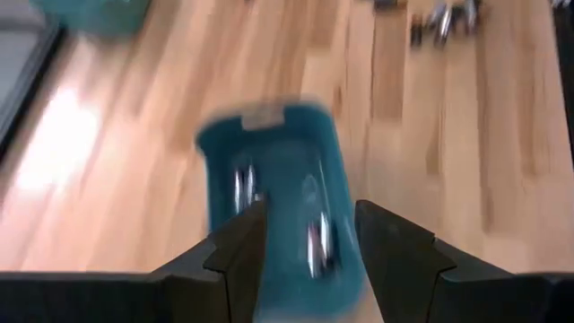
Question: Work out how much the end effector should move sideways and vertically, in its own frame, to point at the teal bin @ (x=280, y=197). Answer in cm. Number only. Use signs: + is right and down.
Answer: [-2.1, 9.7]

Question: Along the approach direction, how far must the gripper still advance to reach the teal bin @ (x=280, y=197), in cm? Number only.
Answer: 20.8

